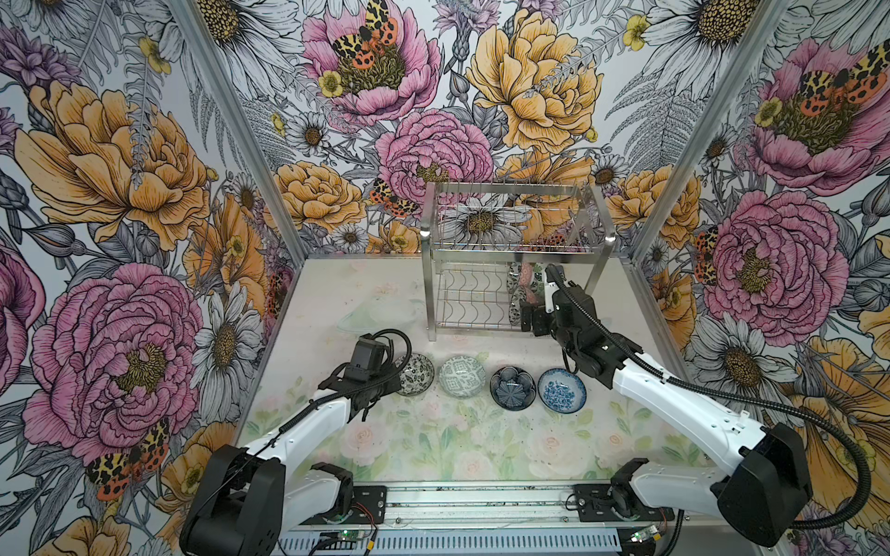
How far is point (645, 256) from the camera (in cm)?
123.8
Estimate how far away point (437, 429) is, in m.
0.86
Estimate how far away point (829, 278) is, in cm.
64.1
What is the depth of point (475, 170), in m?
1.02
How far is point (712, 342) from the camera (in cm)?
92.8
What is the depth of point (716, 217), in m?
0.91
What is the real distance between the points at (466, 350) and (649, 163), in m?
0.76
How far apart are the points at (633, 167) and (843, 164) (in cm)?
46.1
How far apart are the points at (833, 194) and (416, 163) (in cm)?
89.1
